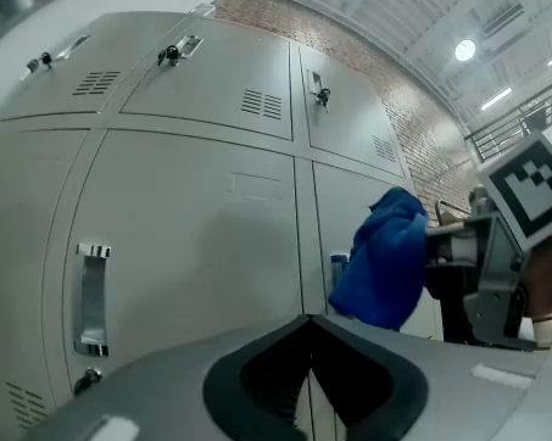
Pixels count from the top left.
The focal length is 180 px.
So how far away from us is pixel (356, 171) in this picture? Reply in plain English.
I'd estimate 307 mm.

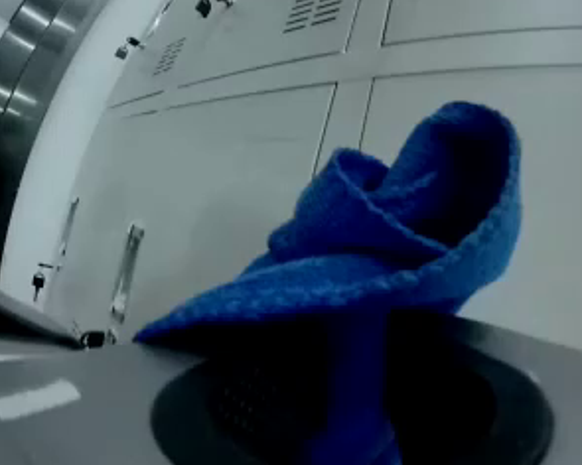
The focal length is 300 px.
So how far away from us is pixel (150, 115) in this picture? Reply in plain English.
I'd estimate 399 mm.

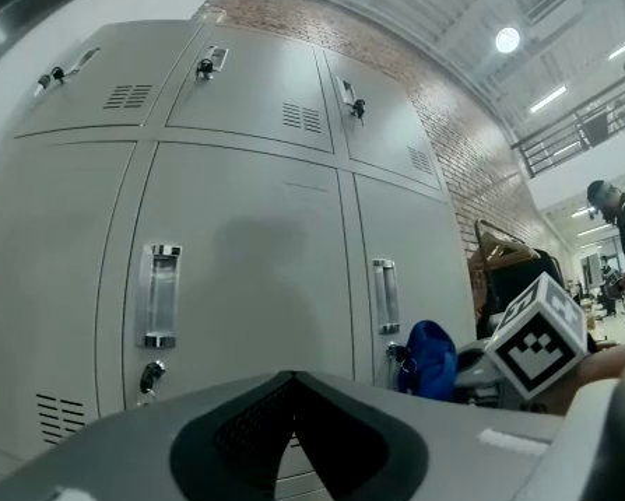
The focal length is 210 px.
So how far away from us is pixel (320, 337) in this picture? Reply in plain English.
I'd estimate 235 mm.

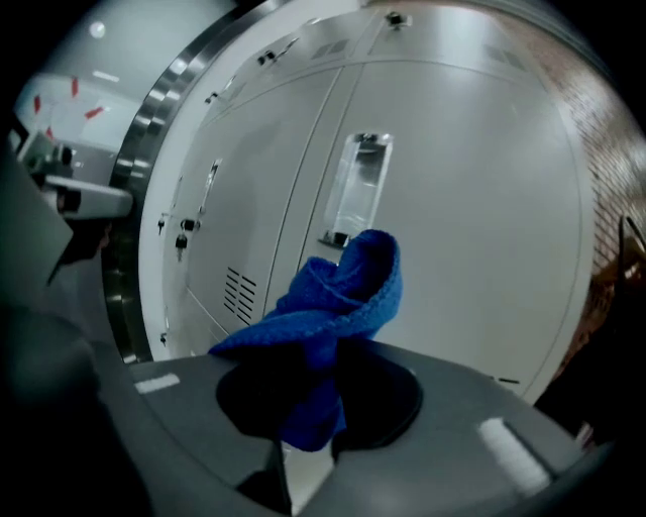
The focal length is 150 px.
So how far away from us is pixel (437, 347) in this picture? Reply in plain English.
I'd estimate 89 mm.

